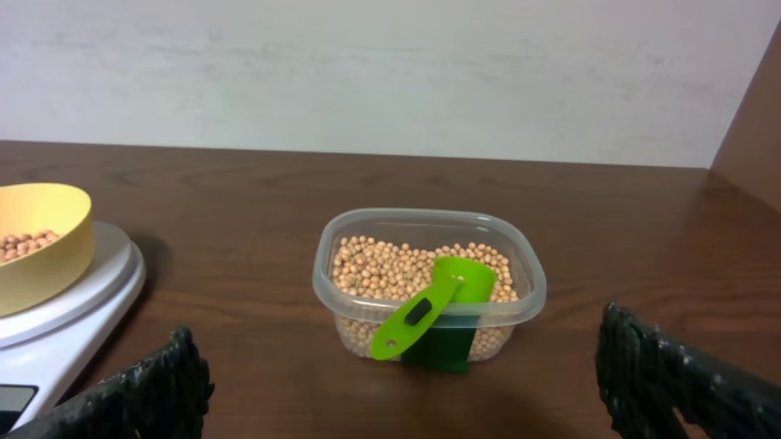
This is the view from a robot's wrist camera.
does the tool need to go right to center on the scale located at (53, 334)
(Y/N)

N

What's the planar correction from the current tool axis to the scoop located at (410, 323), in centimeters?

The alignment correction needed for the scoop located at (410, 323) in the end effector's frame is 1.2 cm right and 7.0 cm down.

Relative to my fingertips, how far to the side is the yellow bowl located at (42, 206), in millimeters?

Close to 283 mm left.

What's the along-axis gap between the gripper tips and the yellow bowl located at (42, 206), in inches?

8.7 in.

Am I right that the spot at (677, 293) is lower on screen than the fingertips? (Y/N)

N.

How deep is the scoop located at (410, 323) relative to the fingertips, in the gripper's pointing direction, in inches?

Roughly 3.9 in ahead of the tips.

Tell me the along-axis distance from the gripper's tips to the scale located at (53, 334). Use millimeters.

138 mm ahead.

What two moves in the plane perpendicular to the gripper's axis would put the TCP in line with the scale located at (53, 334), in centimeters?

Move the gripper 23.0 cm left and 11.4 cm down.

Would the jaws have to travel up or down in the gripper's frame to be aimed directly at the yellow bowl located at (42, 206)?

The gripper should go down.

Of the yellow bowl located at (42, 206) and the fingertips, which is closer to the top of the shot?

The yellow bowl located at (42, 206) is nearer the top of the shot than the fingertips.

